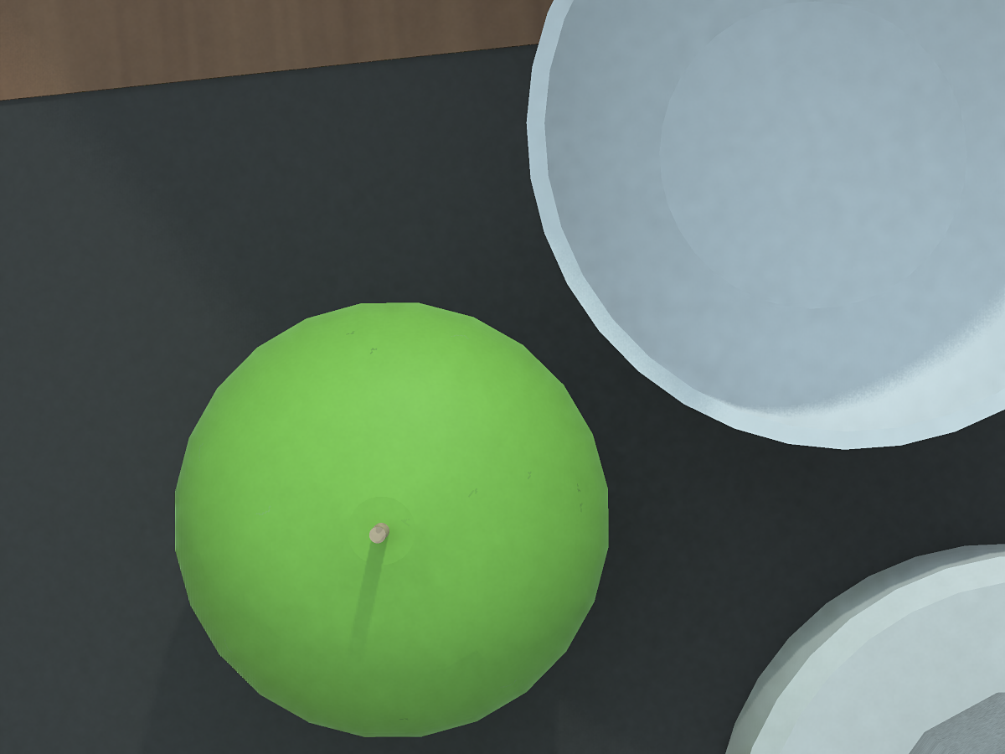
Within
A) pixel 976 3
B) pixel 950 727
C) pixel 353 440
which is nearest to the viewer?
pixel 353 440

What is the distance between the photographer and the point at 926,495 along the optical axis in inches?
15.50

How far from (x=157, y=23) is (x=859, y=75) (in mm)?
132

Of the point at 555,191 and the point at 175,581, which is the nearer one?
the point at 555,191

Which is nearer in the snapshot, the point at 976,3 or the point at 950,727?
the point at 950,727

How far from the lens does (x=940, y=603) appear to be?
1.176ft

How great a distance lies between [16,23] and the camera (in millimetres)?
394

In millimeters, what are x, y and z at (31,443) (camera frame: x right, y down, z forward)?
(-89, 13, 394)

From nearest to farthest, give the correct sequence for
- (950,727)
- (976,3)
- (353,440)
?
(353,440) < (950,727) < (976,3)

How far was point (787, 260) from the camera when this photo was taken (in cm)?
38.9

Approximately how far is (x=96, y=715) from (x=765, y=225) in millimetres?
155

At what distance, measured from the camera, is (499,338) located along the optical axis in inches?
13.82

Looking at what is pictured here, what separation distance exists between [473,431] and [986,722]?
98 millimetres

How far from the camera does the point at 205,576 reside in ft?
1.11

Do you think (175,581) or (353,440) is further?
(175,581)

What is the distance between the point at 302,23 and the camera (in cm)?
39.4

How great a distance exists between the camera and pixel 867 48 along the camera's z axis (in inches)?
15.33

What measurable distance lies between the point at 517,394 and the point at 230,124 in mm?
93

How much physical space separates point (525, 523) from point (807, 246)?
9.2cm

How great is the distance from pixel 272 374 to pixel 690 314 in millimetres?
83

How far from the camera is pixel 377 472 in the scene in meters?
0.33

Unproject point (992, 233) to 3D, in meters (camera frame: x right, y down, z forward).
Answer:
(0.090, -0.026, 0.383)

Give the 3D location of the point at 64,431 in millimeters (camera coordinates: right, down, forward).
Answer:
(-82, 10, 394)
